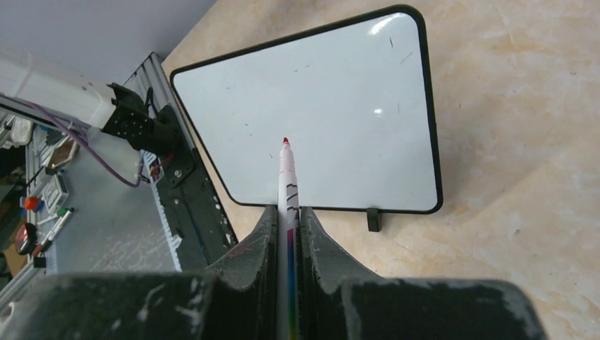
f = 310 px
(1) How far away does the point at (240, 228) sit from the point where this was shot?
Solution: 486 millimetres.
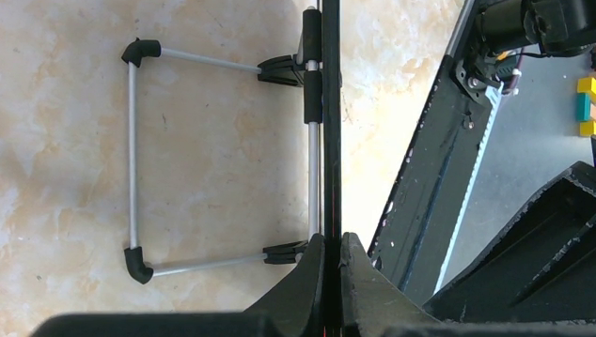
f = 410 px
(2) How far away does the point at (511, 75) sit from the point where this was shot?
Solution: 565 millimetres.
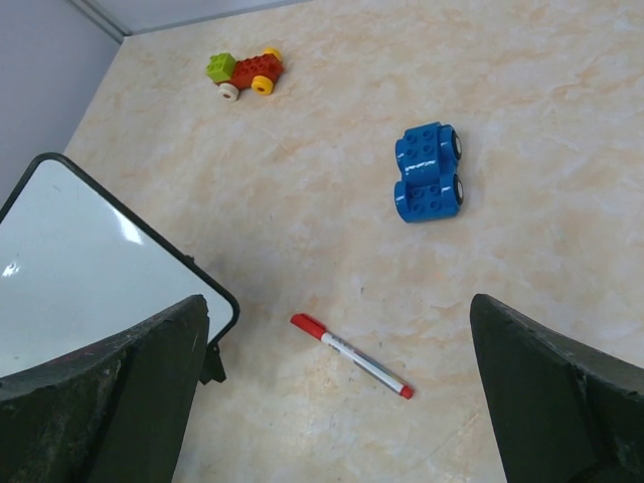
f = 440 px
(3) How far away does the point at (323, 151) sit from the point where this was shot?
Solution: 512 millimetres.
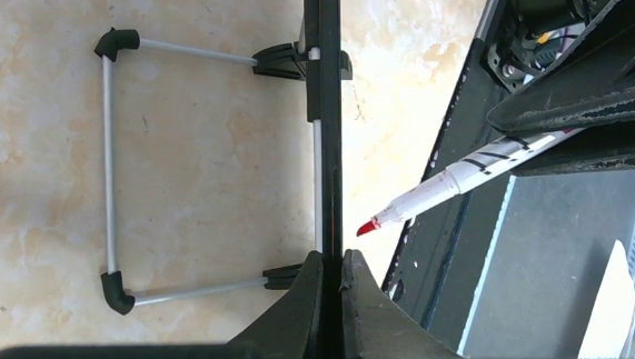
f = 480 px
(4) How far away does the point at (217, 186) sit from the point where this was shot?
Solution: 313 millimetres.
